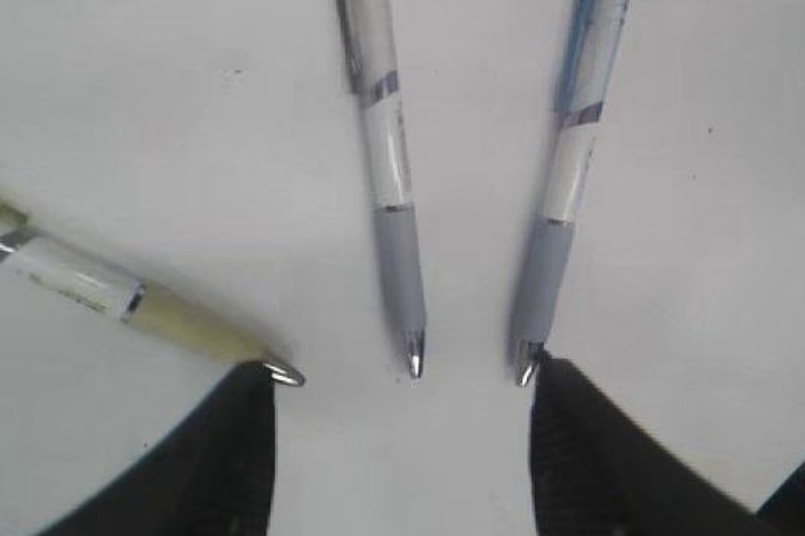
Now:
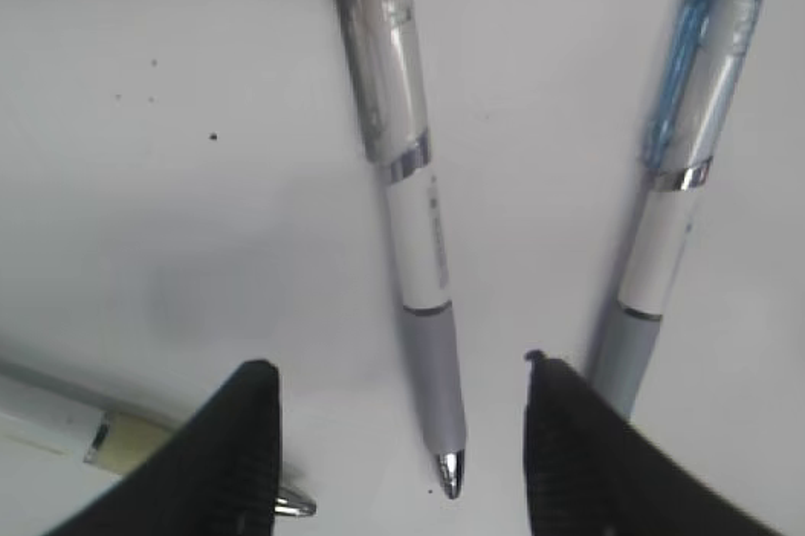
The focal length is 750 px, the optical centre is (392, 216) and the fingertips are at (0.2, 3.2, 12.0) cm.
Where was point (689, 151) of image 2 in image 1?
[587, 96]
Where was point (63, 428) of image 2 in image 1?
[106, 289]
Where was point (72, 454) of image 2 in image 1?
[111, 311]
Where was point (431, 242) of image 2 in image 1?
[398, 152]
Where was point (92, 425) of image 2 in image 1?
[128, 292]
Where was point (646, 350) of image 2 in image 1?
[565, 249]
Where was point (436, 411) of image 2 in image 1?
[400, 294]
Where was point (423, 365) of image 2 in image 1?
[392, 253]
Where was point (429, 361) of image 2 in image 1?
[397, 248]
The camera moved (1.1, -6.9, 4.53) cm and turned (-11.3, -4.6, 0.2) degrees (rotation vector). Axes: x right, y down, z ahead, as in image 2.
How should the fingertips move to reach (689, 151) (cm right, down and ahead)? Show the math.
Same point in image 1: (587, 96)
Lens distortion: small
With the camera's turn undone = (587, 96) rotated by (11.3, 4.6, -0.2) degrees = (665, -69)
Disparity in y = -69 - 151 = -220 px
Pixels from centre = -69 - 216 = -285 px
Depth = (focal length * move down - pixels from centre * move ahead) / disparity = (750 * (-6.9) - (-285) * 4.53) / (-220) = (-5175 - (-1291.05)) / (-220) = -3883.95 / (-220) = 17.7 cm
Right of the camera = (x - centre x) * depth / focal length = (689 - 392) * 17.7 / 750 = 7.0 cm
Down from the camera = (y - centre y) * depth / focal length = (151 - 216) * 17.7 / 750 = -1.5 cm
Offset = (right, down, depth) - fingertips = (7.0, -1.5, 17.7) - (0.2, 3.2, 12.0) = (6.8, -4.7, 5.7) cm
Is that point where the fingertips would close? no
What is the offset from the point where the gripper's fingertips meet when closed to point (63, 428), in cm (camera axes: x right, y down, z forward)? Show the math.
Same point in image 1: (106, 289)
Lens distortion: small
With the camera's turn undone = (106, 289) rotated by (11.3, 4.6, -0.2) degrees = (173, 141)
Disparity in y = 141 - 428 = -287 px
Pixels from centre = 141 - 216 = -75 px
Depth = (focal length * move down - pixels from centre * move ahead) / disparity = (750 * (-6.9) - (-75) * 4.53) / (-287) = (-5175 - (-339.75)) / (-287) = -4835.25 / (-287) = 16.8 cm
Right of the camera = (x - centre x) * depth / focal length = (63 - 392) * 16.8 / 750 = -7.4 cm
Down from the camera = (y - centre y) * depth / focal length = (428 - 216) * 16.8 / 750 = 4.7 cm
Offset = (right, down, depth) - fingertips = (-7.4, 4.7, 16.8) - (0.2, 3.2, 12.0) = (-7.6, 1.5, 4.8) cm
Is that point where the fingertips would close? no
